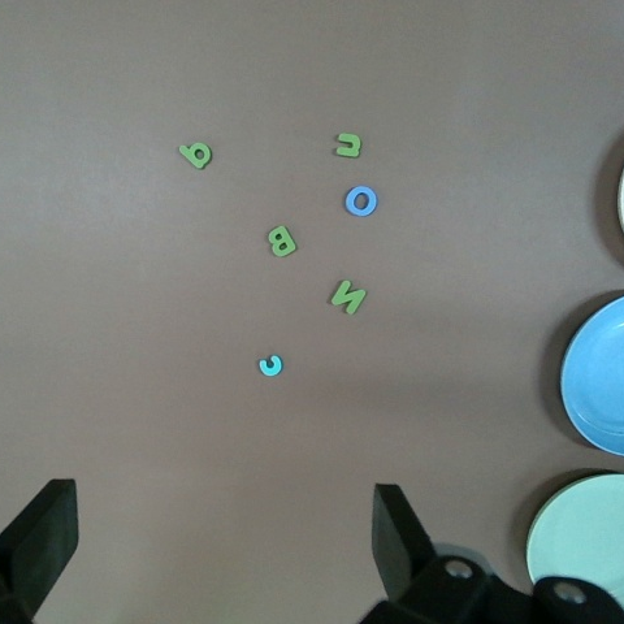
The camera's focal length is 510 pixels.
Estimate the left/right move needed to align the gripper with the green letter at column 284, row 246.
right 4.0 cm
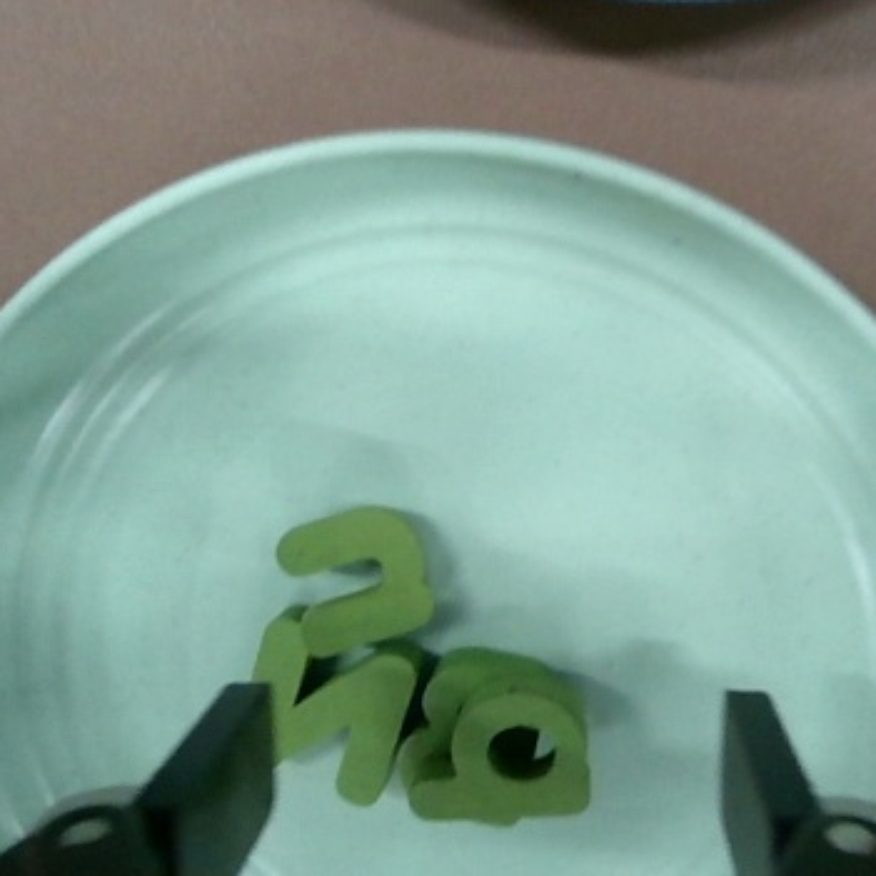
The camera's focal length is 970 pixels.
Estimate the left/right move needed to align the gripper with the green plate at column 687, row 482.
right 3.3 cm
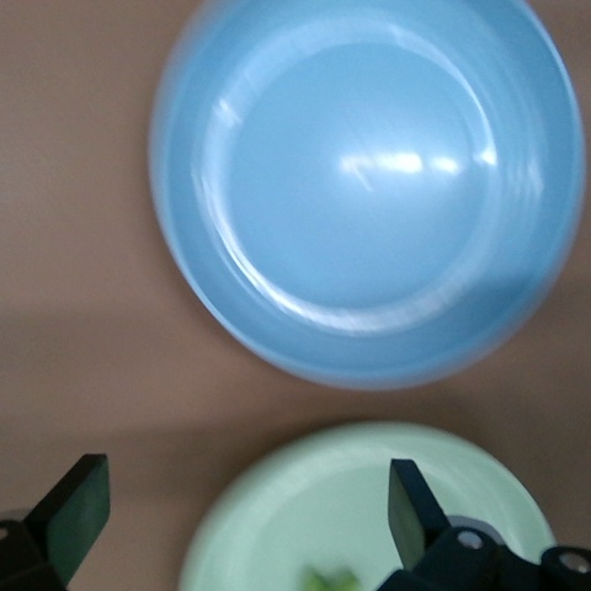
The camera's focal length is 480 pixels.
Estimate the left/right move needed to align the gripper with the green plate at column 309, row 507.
right 2.6 cm
